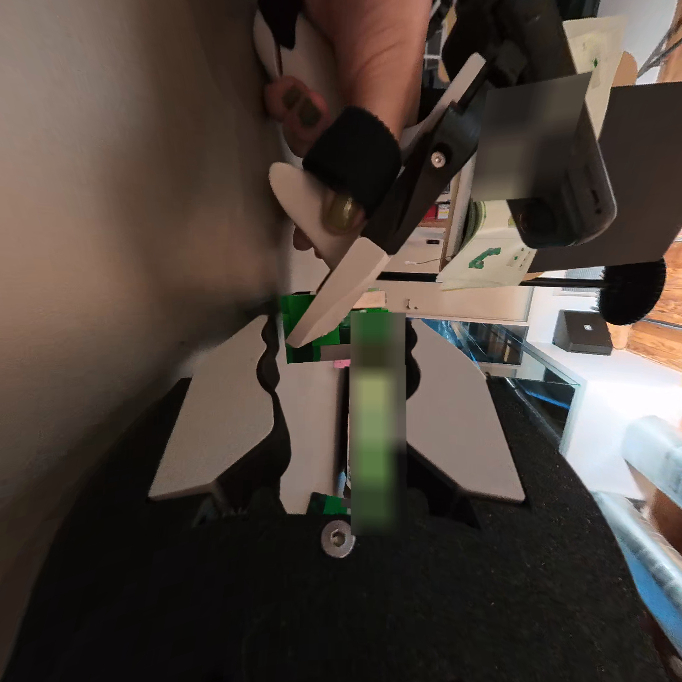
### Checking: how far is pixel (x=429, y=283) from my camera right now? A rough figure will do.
Roughly 150 inches.

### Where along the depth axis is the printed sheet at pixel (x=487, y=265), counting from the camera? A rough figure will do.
Roughly 22 inches.

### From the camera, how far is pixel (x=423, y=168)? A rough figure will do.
Roughly 4 inches.

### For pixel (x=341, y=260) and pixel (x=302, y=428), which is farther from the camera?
Pixel (x=302, y=428).

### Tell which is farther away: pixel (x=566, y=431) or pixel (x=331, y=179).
Pixel (x=566, y=431).

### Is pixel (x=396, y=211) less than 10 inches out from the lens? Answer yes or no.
Yes.

